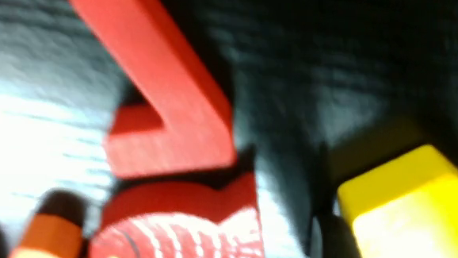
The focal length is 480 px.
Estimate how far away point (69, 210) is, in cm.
11.6
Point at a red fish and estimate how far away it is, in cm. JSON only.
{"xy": [181, 246], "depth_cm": 10.7}
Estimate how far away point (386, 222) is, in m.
0.102
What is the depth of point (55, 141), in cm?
10.7
